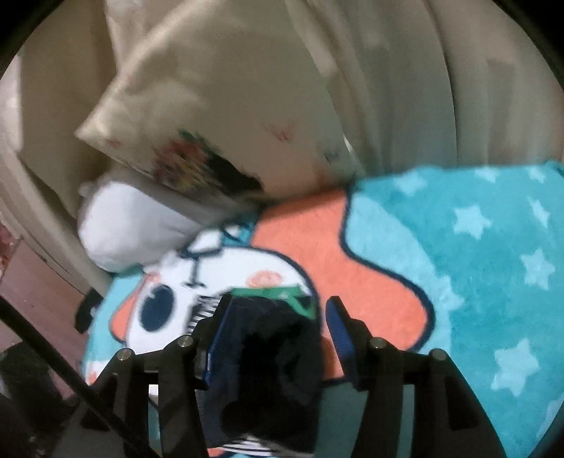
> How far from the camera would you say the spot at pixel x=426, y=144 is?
Around 0.242 m
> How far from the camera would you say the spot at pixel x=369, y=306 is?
Around 0.183 m
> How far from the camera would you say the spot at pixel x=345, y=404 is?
Around 0.133 m
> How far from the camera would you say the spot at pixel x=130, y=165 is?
Around 0.271 m
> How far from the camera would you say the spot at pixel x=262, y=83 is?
Around 0.159 m
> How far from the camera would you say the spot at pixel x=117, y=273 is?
Around 0.453 m
